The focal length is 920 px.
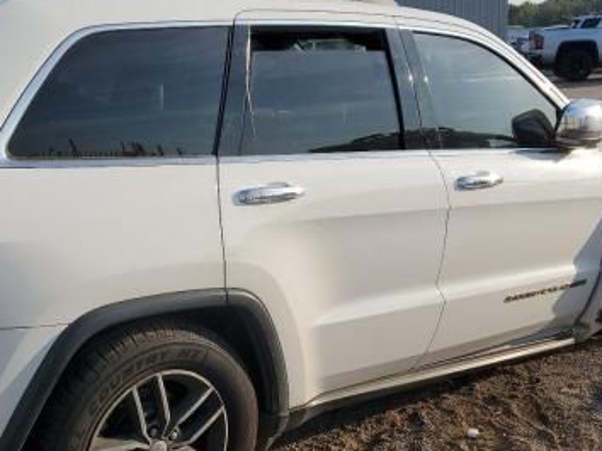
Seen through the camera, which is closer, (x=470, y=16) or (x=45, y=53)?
(x=45, y=53)

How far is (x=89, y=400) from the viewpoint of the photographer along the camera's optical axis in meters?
2.55

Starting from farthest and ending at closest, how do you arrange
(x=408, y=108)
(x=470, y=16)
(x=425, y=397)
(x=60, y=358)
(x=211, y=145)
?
(x=470, y=16)
(x=425, y=397)
(x=408, y=108)
(x=211, y=145)
(x=60, y=358)

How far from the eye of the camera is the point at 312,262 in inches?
122

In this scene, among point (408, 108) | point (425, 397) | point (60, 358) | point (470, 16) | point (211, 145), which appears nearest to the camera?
point (60, 358)

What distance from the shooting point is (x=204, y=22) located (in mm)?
2997

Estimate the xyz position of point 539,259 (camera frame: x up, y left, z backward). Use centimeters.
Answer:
(-15, -100, -401)

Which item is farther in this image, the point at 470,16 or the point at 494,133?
the point at 470,16

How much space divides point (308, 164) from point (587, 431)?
1.78 meters

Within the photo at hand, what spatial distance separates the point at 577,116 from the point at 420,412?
1.43 metres

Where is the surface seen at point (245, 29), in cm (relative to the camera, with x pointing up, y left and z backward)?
(65, 19, -310)

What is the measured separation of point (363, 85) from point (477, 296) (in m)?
0.96

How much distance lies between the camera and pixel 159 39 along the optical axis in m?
2.87

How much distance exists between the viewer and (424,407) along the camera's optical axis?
13.7 feet

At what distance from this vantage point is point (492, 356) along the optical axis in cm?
399

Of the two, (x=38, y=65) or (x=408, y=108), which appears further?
(x=408, y=108)

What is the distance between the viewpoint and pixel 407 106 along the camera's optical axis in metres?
3.57

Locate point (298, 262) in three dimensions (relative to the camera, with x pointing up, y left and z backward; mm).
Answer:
(-123, 10, -3043)

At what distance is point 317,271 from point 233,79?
2.29 feet

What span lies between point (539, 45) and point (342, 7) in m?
23.8

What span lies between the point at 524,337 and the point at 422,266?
87 centimetres

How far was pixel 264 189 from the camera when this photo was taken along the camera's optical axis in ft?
9.63

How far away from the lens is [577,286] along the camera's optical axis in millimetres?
4230
